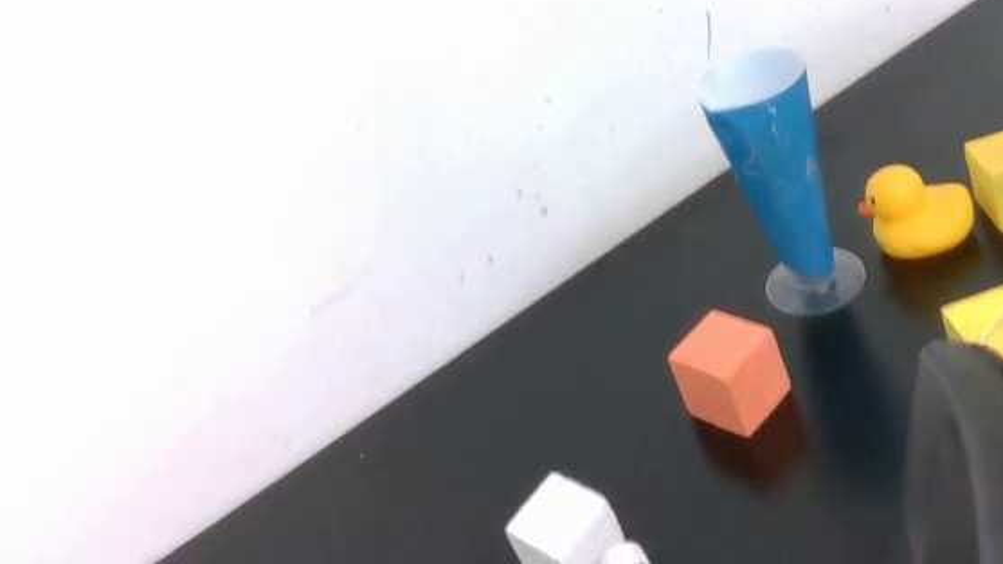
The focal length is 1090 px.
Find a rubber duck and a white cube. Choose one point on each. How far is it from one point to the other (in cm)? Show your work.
Rubber duck: at (922, 220), depth ≈ 57.3 cm
White cube: at (566, 527), depth ≈ 46.6 cm
Difference in the image plane ≈ 22.1 cm
Depth difference = 57.3 − 46.6 = 10.7 cm
Total distance = √(difference in the image plane² + depth difference²) = √(22.1² + 10.7²) = 24.6 cm
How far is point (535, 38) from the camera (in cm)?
64.9
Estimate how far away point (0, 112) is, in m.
0.507
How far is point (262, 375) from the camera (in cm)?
60.2
